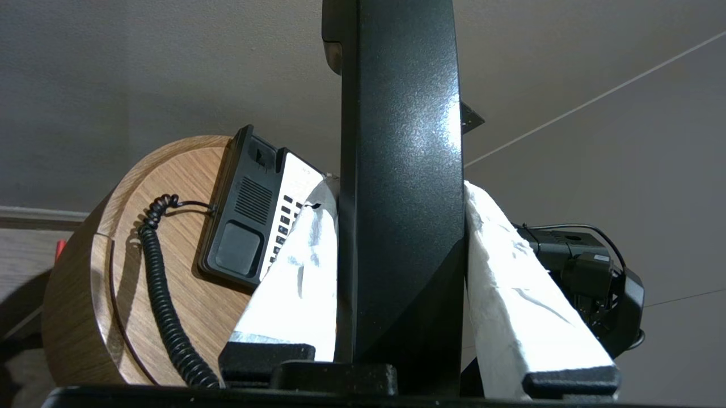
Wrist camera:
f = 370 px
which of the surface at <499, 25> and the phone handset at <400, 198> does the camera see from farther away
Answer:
surface at <499, 25>
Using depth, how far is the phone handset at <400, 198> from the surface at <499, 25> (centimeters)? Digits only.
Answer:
60.8
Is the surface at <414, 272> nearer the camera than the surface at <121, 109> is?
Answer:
yes
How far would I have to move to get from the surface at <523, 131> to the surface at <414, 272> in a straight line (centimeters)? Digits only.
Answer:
102.3
